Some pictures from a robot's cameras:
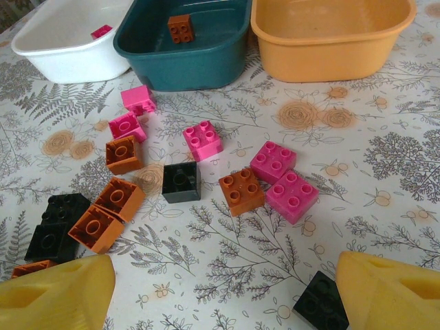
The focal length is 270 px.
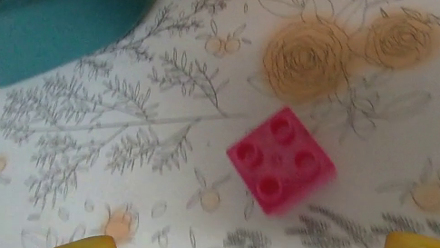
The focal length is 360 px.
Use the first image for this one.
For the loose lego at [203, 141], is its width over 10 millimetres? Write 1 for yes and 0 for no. 1
